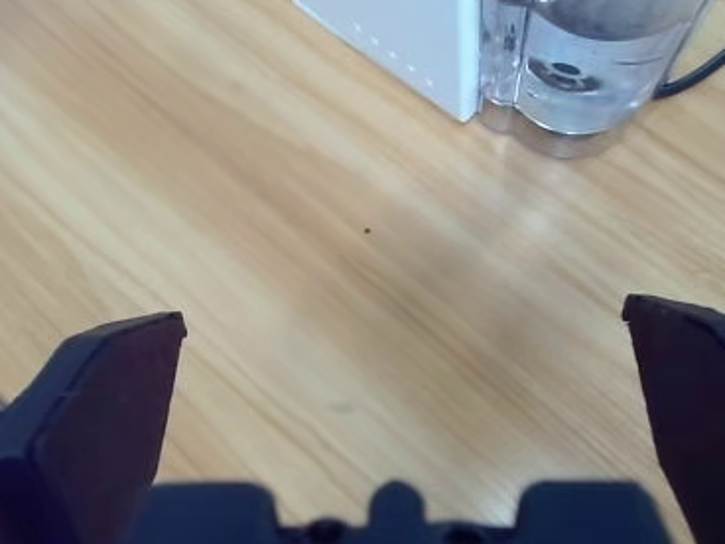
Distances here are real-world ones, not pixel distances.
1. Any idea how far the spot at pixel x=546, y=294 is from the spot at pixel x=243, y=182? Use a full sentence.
The 3D distance between the spot at pixel x=546, y=294 and the spot at pixel x=243, y=182 comes to 170 mm.
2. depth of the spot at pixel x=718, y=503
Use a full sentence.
The distance between the lens and the spot at pixel x=718, y=503 is 82 mm.
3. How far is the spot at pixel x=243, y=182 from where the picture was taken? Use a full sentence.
In camera coordinates, the spot at pixel x=243, y=182 has a depth of 326 mm.
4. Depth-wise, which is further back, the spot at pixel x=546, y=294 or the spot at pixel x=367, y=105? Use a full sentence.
Between the spot at pixel x=546, y=294 and the spot at pixel x=367, y=105, the greater distance from the camera belongs to the spot at pixel x=367, y=105.
